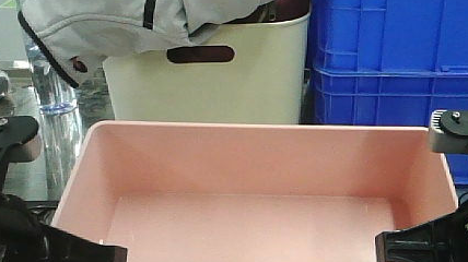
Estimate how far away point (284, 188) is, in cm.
55.5
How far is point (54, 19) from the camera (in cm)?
51.0
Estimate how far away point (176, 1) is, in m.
0.494
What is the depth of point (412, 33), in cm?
62.6
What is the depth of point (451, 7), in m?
0.613
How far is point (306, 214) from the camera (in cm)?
54.7
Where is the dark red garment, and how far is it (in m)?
(296, 6), 0.638 m
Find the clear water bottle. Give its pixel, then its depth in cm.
(51, 85), 87.4 cm
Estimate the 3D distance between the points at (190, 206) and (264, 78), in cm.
17.5
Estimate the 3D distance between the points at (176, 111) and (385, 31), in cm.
26.5
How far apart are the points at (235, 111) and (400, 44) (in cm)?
21.3
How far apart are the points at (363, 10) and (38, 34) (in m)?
0.339
